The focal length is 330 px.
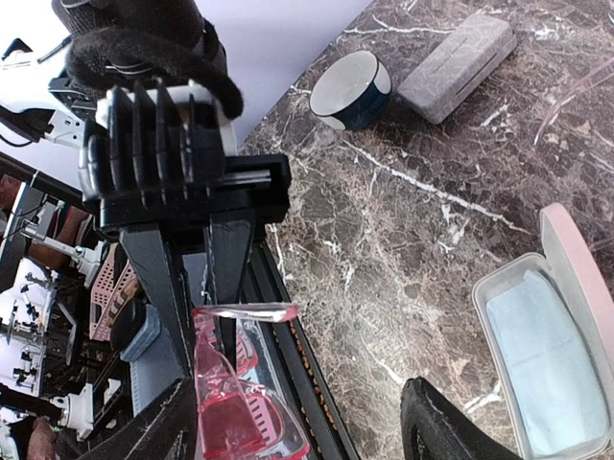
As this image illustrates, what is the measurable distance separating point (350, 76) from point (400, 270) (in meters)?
0.25

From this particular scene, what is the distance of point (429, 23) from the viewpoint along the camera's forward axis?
41.1cm

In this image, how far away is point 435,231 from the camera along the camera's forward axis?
29.9cm

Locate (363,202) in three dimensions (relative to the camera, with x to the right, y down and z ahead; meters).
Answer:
(0.076, -0.033, 0.378)

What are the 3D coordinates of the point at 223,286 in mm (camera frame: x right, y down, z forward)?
(-32, 24, 138)

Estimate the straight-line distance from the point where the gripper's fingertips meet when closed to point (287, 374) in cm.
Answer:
29.0

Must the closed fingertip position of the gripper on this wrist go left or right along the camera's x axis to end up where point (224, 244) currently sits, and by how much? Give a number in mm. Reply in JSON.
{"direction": "left", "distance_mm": 32}

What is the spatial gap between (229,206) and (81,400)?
0.98 m

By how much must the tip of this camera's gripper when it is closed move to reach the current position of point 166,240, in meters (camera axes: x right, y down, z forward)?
(-0.058, -0.048, 0.042)

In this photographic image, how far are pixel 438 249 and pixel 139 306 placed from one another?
56.7 centimetres

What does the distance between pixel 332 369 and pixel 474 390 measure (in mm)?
148

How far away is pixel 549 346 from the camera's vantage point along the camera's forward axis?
18.2 cm

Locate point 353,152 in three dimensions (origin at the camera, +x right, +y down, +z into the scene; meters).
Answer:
(0.073, -0.103, 0.423)

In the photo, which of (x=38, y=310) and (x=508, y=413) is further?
(x=38, y=310)

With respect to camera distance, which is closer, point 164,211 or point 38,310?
point 164,211

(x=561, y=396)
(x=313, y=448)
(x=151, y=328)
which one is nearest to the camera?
(x=561, y=396)

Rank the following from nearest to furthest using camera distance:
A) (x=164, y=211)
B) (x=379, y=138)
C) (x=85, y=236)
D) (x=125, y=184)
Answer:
(x=125, y=184) → (x=164, y=211) → (x=379, y=138) → (x=85, y=236)

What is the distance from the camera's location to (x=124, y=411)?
25.28 inches

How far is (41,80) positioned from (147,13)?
0.18 m

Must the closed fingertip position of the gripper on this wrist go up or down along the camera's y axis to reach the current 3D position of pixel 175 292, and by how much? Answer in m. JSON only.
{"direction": "up", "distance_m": 0.025}

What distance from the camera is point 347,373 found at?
304 millimetres

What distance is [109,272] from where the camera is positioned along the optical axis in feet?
2.81

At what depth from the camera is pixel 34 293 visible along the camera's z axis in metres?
2.44

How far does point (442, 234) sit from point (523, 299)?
0.337 ft

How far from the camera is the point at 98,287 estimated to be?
0.86 meters

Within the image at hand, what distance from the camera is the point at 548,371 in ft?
0.58
